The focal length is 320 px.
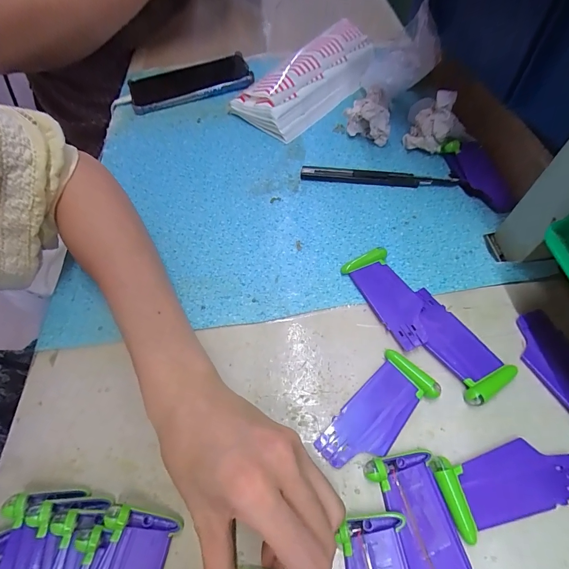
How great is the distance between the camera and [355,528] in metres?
0.192

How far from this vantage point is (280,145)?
38.1 centimetres

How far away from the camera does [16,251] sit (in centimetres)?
25.1

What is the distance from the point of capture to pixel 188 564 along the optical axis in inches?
7.59

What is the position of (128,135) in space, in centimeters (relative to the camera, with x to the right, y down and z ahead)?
(-19.5, -18.7, 40.6)

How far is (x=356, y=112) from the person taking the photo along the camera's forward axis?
1.177 feet

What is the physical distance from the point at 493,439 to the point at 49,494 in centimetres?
28.9

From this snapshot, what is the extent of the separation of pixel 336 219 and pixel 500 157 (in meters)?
0.205

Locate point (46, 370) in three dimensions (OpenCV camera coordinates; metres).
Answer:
(-0.187, 0.067, 0.254)

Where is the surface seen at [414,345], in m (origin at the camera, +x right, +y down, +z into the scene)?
(0.100, 0.047, 0.249)

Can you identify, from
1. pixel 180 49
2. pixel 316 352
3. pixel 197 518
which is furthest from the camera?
pixel 180 49

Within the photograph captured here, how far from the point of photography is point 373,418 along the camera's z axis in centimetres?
22.4

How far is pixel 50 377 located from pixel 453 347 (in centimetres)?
31.1

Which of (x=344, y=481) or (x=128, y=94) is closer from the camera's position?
(x=344, y=481)

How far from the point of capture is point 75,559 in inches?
7.16

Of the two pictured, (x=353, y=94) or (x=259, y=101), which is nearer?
(x=259, y=101)

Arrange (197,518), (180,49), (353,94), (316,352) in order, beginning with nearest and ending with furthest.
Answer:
(197,518) < (316,352) < (353,94) < (180,49)

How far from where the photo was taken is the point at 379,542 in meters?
0.186

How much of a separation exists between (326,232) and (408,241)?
3.01 inches

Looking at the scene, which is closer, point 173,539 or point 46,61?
point 173,539

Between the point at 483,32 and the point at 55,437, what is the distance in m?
0.596

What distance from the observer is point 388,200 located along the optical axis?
329 mm

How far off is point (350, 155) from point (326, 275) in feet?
0.545
